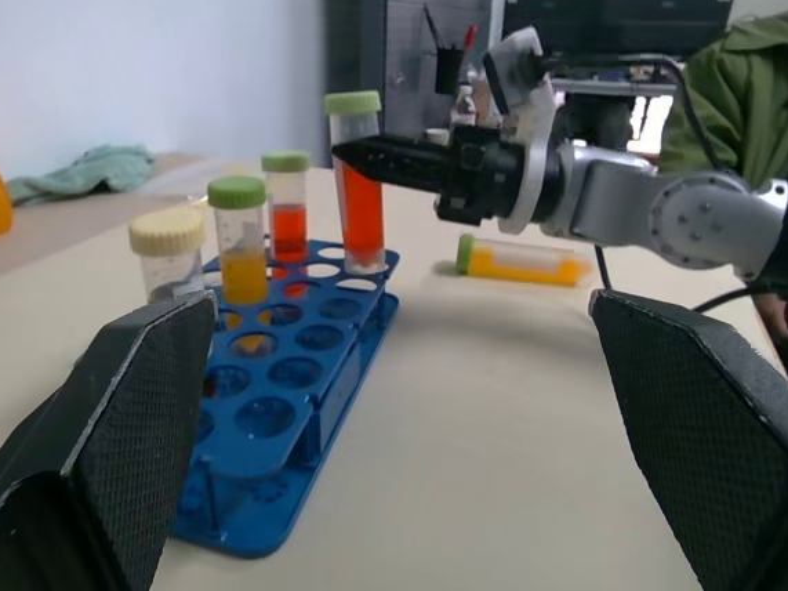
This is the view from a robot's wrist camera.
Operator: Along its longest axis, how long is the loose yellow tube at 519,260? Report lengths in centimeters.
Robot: ~11 cm
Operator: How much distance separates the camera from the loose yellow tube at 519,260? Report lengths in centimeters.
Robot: ~47 cm
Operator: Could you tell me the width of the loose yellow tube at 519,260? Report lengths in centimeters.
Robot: ~3 cm
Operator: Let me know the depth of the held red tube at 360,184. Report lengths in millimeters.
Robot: ~355 mm
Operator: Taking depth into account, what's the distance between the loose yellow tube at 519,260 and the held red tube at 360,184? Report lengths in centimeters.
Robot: ~19 cm
